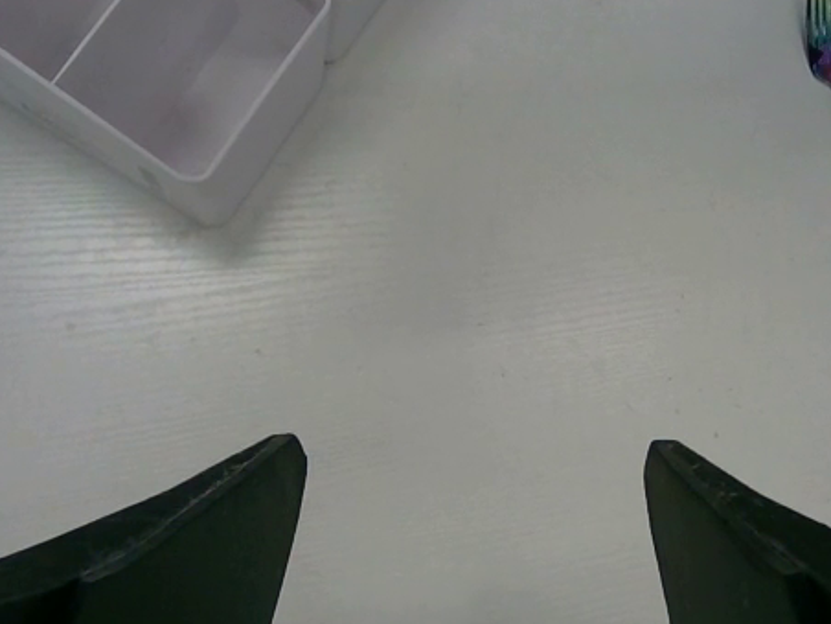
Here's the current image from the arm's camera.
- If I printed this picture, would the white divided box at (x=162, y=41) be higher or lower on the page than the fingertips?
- Higher
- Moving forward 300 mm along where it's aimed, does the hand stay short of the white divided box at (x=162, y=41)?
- No
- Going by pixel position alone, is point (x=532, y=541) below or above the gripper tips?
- Below
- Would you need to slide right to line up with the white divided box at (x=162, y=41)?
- No
